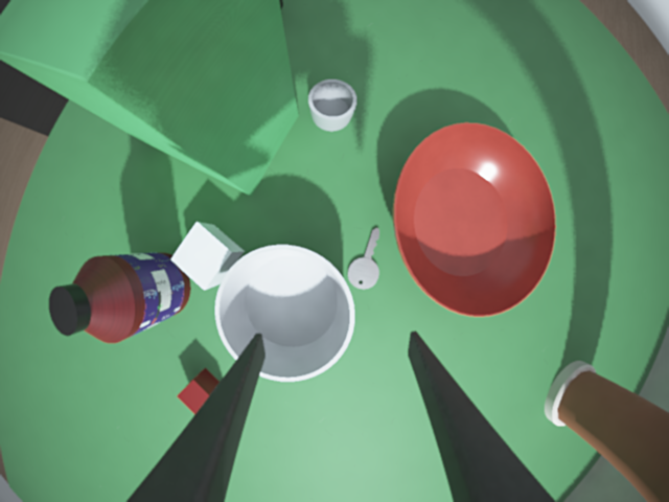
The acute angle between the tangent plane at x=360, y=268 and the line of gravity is 90°.
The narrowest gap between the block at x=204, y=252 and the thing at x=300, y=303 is 0.01 meters.
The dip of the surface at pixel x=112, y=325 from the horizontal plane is 55°.
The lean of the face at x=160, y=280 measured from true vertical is 0°.
